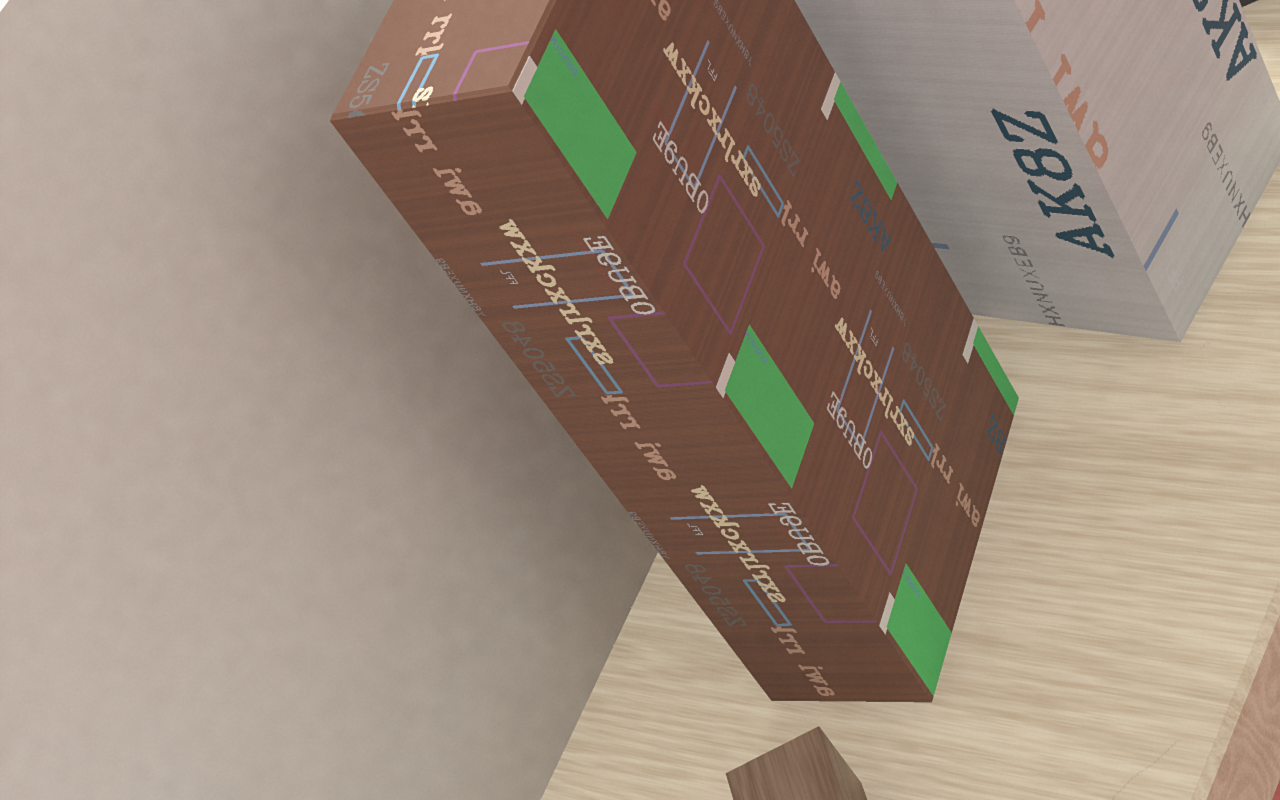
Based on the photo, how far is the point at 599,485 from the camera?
1.850 ft

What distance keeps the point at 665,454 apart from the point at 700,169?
5.8 cm

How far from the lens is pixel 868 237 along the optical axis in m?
0.500

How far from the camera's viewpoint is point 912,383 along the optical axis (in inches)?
20.20

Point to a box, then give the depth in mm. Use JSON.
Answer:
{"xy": [709, 308], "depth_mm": 445}

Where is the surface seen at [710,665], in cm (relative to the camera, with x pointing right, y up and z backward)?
(1.6, -6.1, -55.0)

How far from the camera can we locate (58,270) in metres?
0.434

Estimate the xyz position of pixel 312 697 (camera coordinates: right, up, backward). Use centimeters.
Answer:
(-6.7, -6.0, -48.8)

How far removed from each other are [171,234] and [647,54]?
3.86 inches

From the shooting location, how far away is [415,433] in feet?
1.680

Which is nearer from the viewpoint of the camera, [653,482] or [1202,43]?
[653,482]

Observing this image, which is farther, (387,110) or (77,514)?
(77,514)

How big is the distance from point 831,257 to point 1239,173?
124 mm

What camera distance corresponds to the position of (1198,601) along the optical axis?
0.497 metres

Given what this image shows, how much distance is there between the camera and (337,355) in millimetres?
493

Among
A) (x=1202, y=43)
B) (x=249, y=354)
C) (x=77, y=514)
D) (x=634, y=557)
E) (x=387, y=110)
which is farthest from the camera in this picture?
(x=634, y=557)

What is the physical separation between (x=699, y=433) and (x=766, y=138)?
5.9cm

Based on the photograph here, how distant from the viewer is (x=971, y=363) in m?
0.538
